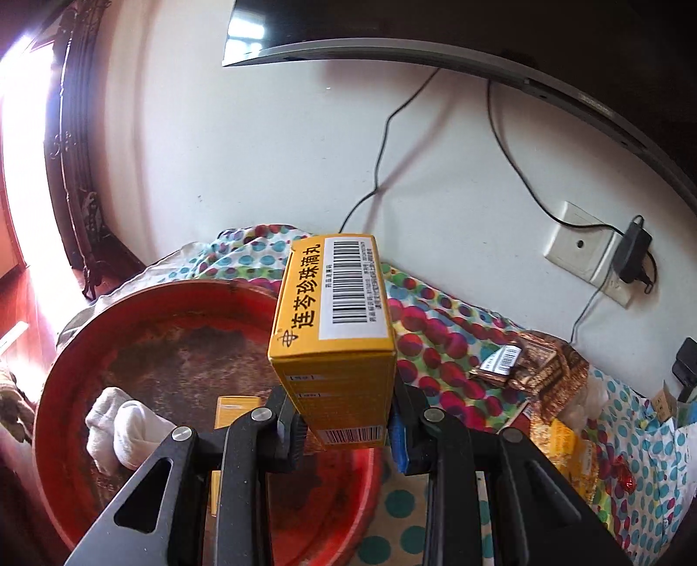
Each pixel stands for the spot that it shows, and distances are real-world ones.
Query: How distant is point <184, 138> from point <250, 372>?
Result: Approximately 66.9 centimetres.
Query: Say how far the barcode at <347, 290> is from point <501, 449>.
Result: Approximately 6.5 centimetres.
